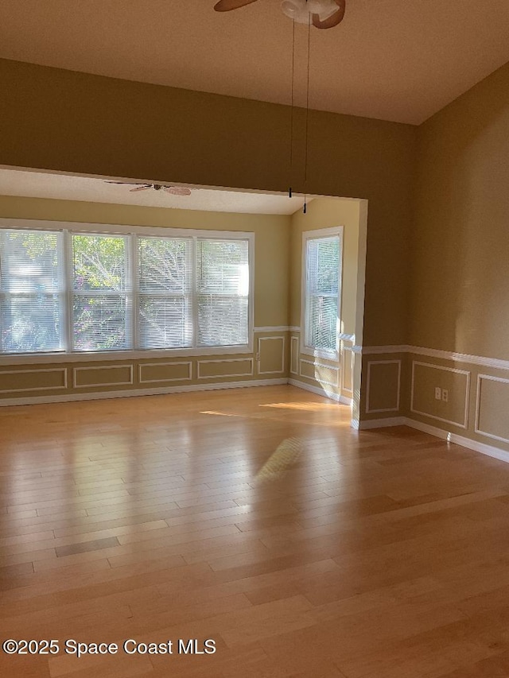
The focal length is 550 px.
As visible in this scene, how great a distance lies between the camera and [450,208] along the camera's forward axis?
5.05m

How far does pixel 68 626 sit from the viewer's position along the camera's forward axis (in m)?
2.32

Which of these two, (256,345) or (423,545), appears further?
(256,345)

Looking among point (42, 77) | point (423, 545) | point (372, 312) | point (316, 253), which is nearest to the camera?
point (423, 545)

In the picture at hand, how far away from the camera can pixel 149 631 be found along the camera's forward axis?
229 cm

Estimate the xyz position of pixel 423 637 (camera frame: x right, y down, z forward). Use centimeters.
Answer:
(71, 125, 229)

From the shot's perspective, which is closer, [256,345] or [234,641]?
[234,641]

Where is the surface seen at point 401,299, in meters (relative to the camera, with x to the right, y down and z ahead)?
(1.48, -0.40, 5.54)

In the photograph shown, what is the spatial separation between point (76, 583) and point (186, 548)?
23.8 inches

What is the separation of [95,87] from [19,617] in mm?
3554

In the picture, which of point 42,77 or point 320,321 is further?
point 320,321

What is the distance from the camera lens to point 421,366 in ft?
17.9

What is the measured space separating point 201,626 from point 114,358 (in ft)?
16.1

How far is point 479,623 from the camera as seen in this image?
2.38 metres

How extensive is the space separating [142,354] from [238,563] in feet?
14.8

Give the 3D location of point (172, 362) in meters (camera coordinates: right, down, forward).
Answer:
(-1.09, 0.32, 7.28)

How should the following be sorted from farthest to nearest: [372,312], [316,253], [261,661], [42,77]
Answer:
[316,253] → [372,312] → [42,77] → [261,661]

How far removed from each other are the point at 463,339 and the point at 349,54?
259 cm

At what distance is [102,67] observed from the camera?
4.02m

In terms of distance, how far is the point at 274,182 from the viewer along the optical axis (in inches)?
189

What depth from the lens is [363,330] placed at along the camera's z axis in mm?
5418

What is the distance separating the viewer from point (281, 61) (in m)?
4.18

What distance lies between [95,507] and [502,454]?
129 inches
